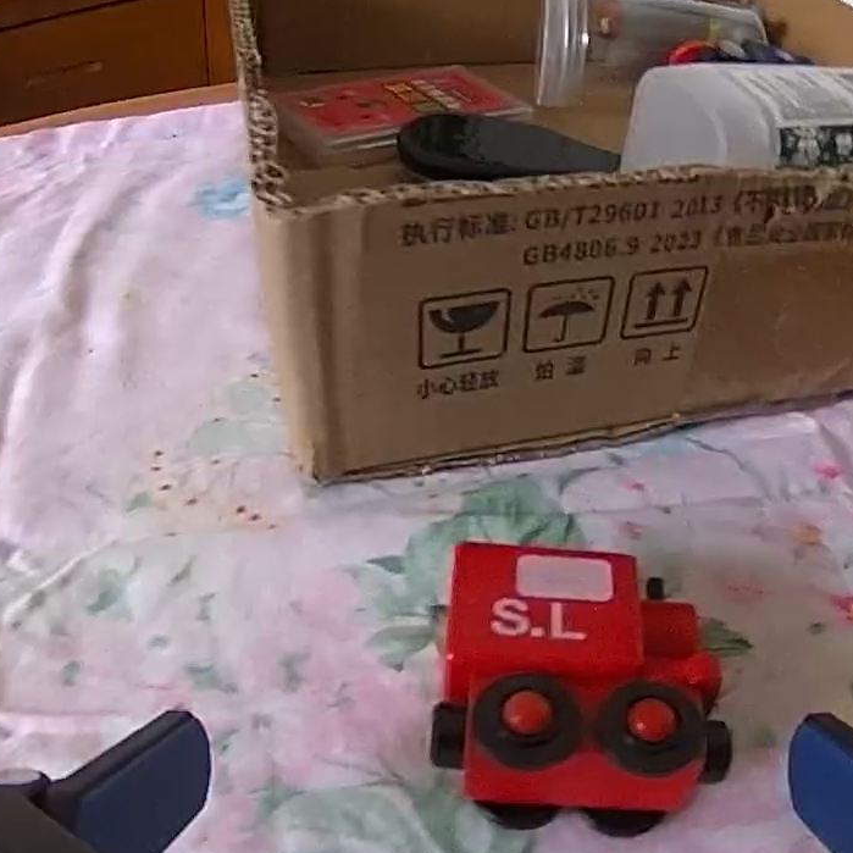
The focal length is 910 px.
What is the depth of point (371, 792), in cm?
16.6
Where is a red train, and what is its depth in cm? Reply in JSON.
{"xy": [581, 686], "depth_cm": 15.6}
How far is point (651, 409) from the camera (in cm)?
22.9
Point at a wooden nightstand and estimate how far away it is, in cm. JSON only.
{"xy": [66, 25], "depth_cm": 85.5}
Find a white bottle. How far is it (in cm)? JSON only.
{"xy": [709, 112], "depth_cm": 21.4}
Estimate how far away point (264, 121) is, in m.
0.184
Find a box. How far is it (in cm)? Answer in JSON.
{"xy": [446, 322], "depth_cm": 18.9}
